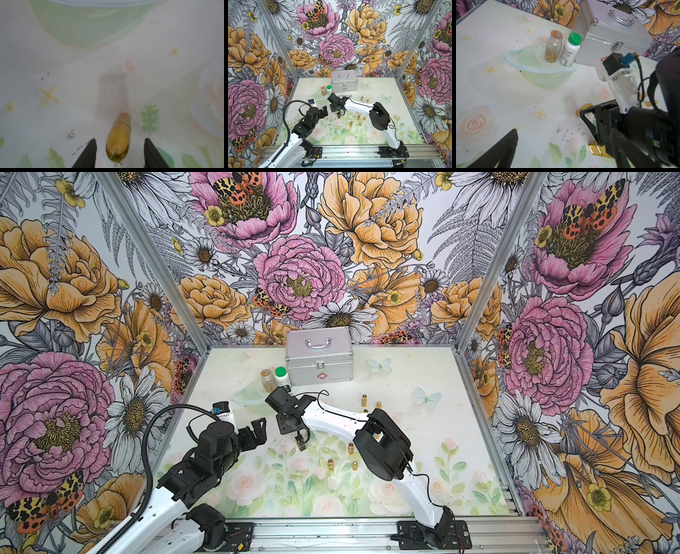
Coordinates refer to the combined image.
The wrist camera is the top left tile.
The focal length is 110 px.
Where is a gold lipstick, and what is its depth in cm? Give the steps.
Location: (119, 131)
Edge pixels: (108, 134), (130, 139)
Size in the image = sqrt((130 - 108)**2 + (139 - 134)**2) = 23 px
Actual size ~ 1.9 cm
Depth = focal length * actual size / size in the image = 110 * 1.9 / 23 = 9.1 cm
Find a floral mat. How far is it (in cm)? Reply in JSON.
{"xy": [186, 37], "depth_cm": 13.9}
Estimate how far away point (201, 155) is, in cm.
13.1
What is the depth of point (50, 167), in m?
0.153
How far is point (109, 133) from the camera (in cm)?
8.6
